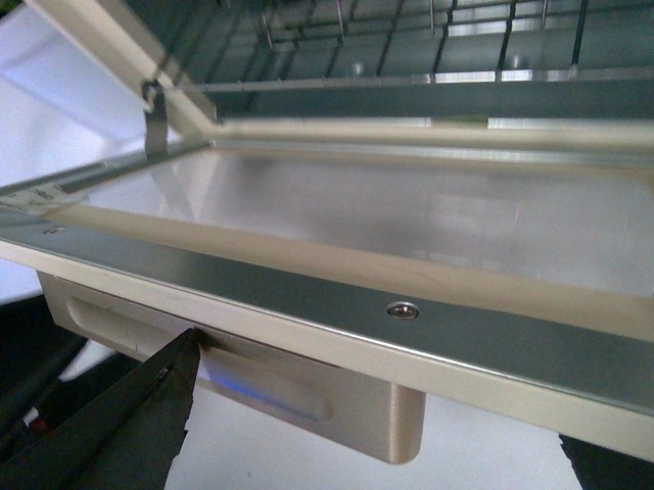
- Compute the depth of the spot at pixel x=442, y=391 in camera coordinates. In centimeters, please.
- 7.0 centimeters
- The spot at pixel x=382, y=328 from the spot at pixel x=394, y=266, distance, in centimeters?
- 3.3 centimeters
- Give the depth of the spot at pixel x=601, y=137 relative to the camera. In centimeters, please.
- 16.9 centimeters
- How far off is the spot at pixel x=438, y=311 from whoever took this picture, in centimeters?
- 7.9 centimeters
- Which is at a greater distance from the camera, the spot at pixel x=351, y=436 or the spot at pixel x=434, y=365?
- The spot at pixel x=351, y=436
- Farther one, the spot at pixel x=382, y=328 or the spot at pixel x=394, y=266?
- The spot at pixel x=394, y=266
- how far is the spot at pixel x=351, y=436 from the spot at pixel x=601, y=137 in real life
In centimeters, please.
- 16.1 centimeters
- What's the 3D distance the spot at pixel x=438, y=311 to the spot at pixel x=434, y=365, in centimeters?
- 1.3 centimeters
